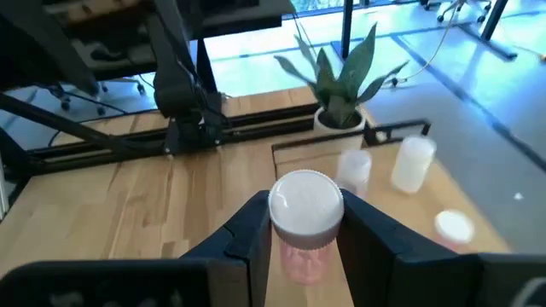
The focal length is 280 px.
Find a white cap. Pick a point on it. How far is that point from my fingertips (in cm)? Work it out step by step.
Where the fingertips would meet: at (304, 201), depth: about 10.9 cm
White cap: at (305, 199), depth: about 9.3 cm
Forward = object depth - fingertip depth = 9.3 - 10.9 = -1.6 cm
Right of the fingertips: about -0.1 cm
Down from the fingertips: about -0.4 cm
Distance = sqrt(forward^2 + right^2 + down^2) = sqrt((-1.6)^2 + (-0.1)^2 + (-0.4)^2) = 1.7 cm
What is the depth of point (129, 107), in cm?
233.0
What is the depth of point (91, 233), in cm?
47.9
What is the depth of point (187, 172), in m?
0.57
